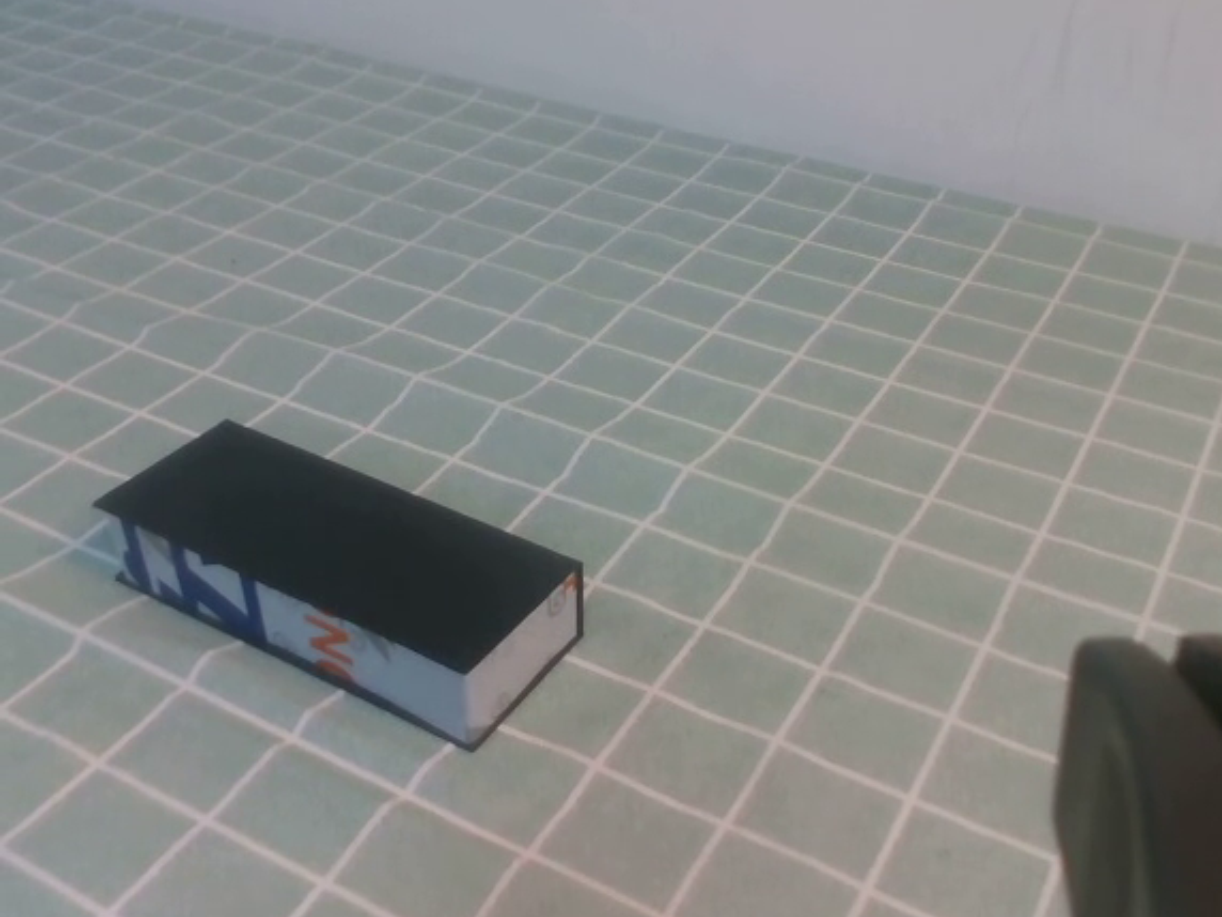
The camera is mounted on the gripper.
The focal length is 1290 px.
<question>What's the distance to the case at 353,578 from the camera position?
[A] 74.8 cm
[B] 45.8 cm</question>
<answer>[B]</answer>
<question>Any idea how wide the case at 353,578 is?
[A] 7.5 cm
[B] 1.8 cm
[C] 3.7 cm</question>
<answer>[A]</answer>
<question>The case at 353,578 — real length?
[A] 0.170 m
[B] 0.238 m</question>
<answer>[A]</answer>
